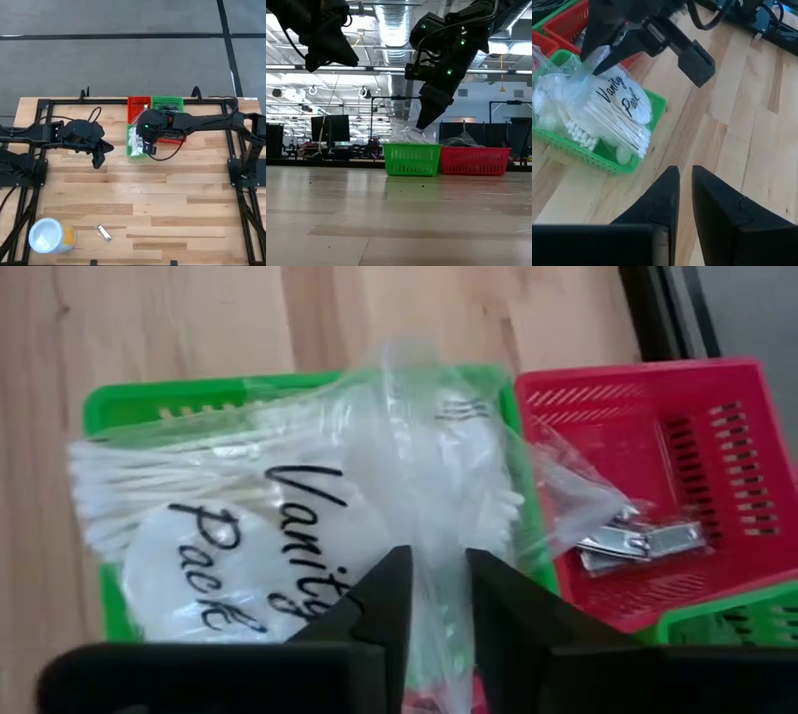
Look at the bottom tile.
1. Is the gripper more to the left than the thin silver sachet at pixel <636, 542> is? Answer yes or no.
Yes.
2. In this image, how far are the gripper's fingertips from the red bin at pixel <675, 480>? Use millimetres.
219 millimetres.
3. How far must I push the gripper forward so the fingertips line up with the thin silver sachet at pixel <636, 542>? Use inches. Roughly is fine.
4 inches.
